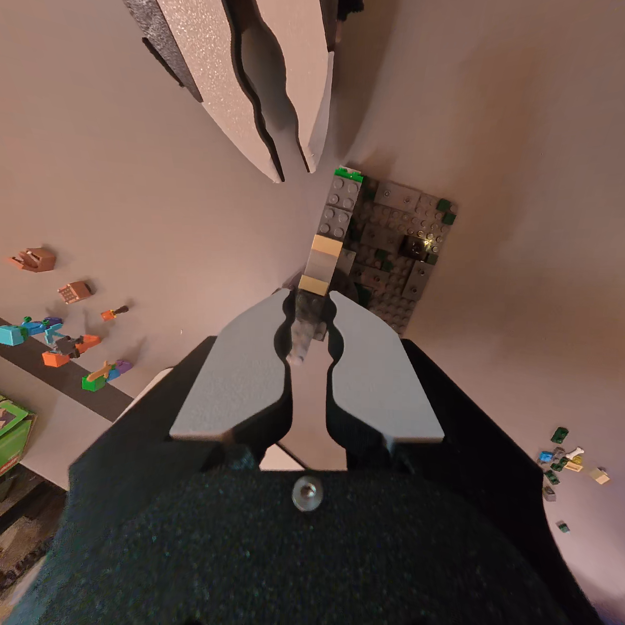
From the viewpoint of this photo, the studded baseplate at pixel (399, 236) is 0.21 meters away.
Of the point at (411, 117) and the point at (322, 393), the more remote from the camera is the point at (322, 393).
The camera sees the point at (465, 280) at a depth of 0.22 meters.
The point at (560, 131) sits 0.19 meters from the camera.
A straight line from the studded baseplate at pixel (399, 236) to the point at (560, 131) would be 0.13 meters long.
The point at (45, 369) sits 0.29 meters from the camera.
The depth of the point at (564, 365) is 0.24 meters.
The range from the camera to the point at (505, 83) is 0.18 meters.
